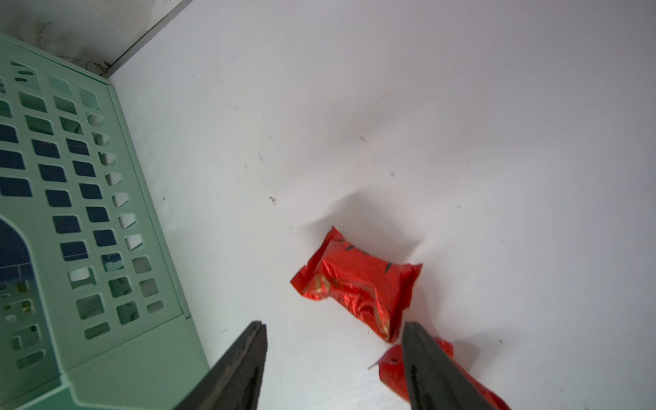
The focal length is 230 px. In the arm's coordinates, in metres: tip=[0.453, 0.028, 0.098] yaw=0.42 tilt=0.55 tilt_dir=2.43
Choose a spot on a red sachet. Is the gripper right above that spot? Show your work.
Red sachet: at (370, 285)
Where the gripper would land: (350, 291)
Gap right in the image ≈ 0.013 m
Gap up in the image ≈ 0.007 m
Image right, in the arm's axes = (cos(yaw), sin(yaw)) = (cos(0.42), sin(0.42)) = (0.913, 0.408)
Image up, in the arm's axes = (-sin(yaw), cos(yaw)) = (-0.408, 0.913)
Move = gap right × image right + gap up × image up = 0.013 × (0.913, 0.408) + 0.007 × (-0.408, 0.913) = (0.009, 0.012) m
New position = tip + move = (0.453, 0.028) + (0.009, 0.012) = (0.462, 0.040) m
Distance to move = √(0.009² + 0.012²) = 0.015 m
Lined up (within 0.02 m)? 0.015 < 0.02, so yes
